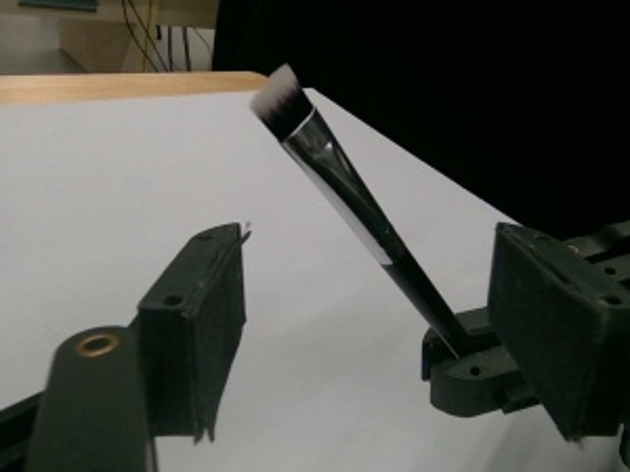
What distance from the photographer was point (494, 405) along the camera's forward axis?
13.6 cm

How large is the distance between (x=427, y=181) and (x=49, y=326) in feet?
1.267

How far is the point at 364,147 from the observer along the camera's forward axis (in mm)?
513

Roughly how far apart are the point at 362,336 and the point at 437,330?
160mm

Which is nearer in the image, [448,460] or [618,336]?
[618,336]

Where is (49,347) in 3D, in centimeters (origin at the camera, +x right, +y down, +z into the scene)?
(-12.4, 5.2, 21.4)

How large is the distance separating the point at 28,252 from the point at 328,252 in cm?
19.0

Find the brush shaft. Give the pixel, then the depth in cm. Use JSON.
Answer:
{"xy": [347, 189], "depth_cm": 8.6}

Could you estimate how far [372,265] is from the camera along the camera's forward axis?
344 millimetres

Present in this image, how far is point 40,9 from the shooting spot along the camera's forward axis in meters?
1.286

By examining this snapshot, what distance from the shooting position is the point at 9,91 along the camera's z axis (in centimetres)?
41.2

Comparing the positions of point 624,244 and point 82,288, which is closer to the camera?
point 624,244

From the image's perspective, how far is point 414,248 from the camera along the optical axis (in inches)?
14.99

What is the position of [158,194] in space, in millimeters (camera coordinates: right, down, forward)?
(-113, -30, 330)

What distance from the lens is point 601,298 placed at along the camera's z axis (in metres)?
0.071

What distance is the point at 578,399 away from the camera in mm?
74

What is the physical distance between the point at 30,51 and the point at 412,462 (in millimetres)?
2126

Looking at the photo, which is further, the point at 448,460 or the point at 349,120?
the point at 349,120
